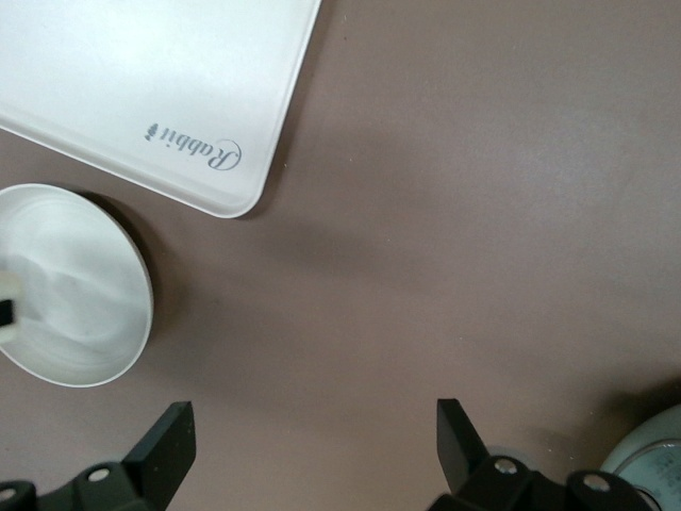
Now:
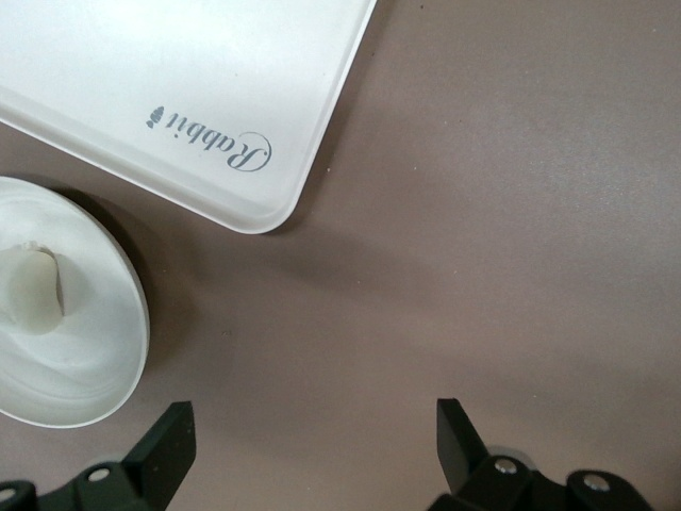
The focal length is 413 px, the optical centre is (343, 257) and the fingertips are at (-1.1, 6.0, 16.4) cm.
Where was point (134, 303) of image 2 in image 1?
[140, 282]
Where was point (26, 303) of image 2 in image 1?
[55, 284]
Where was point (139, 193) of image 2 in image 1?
[141, 191]
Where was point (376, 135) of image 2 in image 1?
[319, 137]
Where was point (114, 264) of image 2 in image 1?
[123, 250]
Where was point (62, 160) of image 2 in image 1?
[80, 169]
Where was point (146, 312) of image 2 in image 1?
[151, 288]
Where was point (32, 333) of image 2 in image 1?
[60, 313]
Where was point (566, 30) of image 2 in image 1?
[451, 49]
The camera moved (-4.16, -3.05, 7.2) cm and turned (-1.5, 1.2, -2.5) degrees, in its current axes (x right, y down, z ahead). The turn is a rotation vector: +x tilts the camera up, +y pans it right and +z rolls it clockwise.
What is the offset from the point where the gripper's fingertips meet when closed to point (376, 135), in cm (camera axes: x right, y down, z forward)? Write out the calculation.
Match in image 1: (319, 137)
Lens distortion: small
With the camera's turn undone = (319, 137) rotated by (1.5, -1.2, 2.5) degrees = (316, 124)
Parallax in x = 316 - 376 = -60 px
Pixels from centre = 316 - 343 = -27 px
Depth = (focal length * move right - pixels from centre * move ahead) / parallax = (413 * (-4.16) - (-27) * 7.2) / (-60) = (-1718.08 - (-194.4)) / (-60) = -1523.68 / (-60) = 25.4 cm
Right of the camera = (x - centre x) * depth / focal length = (376 - 343) * 25.4 / 413 = 2.0 cm
Down from the camera = (y - centre y) * depth / focal length = (135 - 257) * 25.4 / 413 = -7.5 cm
Offset = (right, down, depth) - fingertips = (2.0, -7.5, 25.4) - (-1.1, 6.0, 16.4) = (3.1, -13.5, 9.0) cm
Between the fingers? no
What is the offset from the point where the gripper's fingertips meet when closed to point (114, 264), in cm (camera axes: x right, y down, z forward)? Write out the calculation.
Match in image 1: (123, 250)
Lens distortion: small
With the camera's turn undone = (123, 250) rotated by (1.5, -1.2, 2.5) degrees = (112, 229)
Parallax in y = 229 - 264 = -35 px
Pixels from centre = 229 - 257 = -28 px
Depth = (focal length * move down - pixels from centre * move ahead) / parallax = (413 * (-3.05) - (-28) * 7.2) / (-35) = (-1259.65 - (-201.6)) / (-35) = -1058.05 / (-35) = 30.2 cm
Right of the camera = (x - centre x) * depth / focal length = (114 - 343) * 30.2 / 413 = -16.7 cm
Down from the camera = (y - centre y) * depth / focal length = (264 - 257) * 30.2 / 413 = 0.5 cm
Offset = (right, down, depth) - fingertips = (-16.7, 0.5, 30.2) - (-1.1, 6.0, 16.4) = (-15.6, -5.5, 13.8) cm
Between the fingers? no
